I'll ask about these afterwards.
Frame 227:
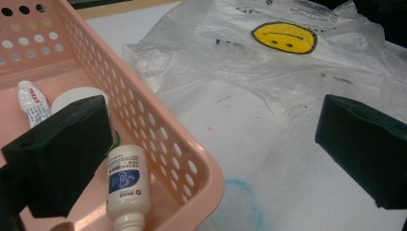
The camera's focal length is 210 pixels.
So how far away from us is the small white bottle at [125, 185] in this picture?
14.6 cm.
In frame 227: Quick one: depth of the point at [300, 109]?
27.0 cm.
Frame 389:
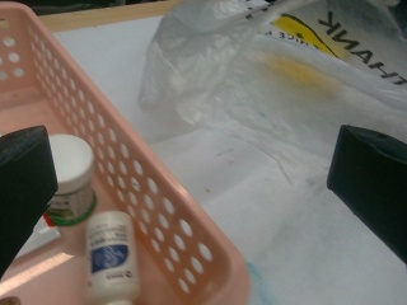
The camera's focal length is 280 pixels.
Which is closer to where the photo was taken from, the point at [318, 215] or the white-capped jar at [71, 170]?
The white-capped jar at [71, 170].
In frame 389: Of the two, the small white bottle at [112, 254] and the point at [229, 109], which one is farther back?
The point at [229, 109].
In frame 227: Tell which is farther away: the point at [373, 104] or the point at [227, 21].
The point at [227, 21].
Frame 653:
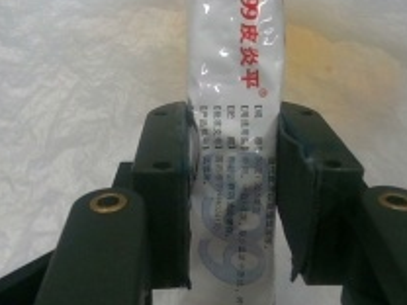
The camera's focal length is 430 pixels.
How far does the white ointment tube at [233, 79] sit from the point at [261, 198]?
2.8 cm.
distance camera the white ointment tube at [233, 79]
8.9 cm.
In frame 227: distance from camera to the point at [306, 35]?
41.6 cm.
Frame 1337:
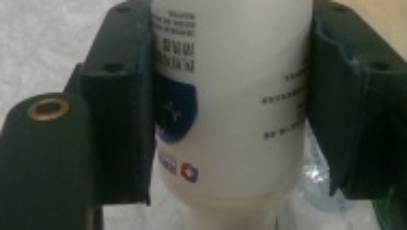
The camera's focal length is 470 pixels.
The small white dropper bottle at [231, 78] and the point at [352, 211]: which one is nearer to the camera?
The small white dropper bottle at [231, 78].
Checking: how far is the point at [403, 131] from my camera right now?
8.0 cm.
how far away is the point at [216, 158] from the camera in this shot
10.0 cm.
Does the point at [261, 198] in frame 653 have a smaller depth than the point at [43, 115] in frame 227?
Yes.
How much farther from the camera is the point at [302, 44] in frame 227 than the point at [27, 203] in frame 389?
32.5 cm.
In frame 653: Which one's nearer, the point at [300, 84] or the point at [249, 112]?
The point at [249, 112].
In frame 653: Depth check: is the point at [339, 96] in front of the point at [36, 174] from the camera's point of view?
No.
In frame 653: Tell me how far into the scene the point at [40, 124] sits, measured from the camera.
18.0 cm.
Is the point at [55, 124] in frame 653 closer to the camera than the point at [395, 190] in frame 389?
No.
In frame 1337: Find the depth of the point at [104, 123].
8.2 cm.
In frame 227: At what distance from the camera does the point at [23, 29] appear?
23.0 cm.
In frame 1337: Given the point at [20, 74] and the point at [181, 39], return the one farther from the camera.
The point at [20, 74].
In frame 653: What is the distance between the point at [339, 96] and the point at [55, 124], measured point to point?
12.8 cm.
